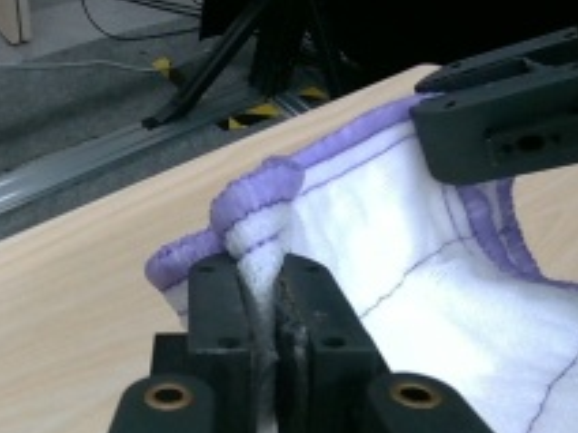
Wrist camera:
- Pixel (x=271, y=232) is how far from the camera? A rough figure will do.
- approximately 11 cm
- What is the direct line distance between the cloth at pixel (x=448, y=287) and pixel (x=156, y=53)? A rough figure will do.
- approximately 152 cm
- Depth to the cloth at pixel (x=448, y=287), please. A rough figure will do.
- approximately 16 cm
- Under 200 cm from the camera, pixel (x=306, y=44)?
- yes
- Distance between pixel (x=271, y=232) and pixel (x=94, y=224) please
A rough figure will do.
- approximately 27 cm
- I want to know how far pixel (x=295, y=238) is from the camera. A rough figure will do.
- approximately 12 cm
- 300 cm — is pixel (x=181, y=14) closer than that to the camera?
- yes
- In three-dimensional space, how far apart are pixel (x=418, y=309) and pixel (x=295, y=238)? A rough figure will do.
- approximately 5 cm
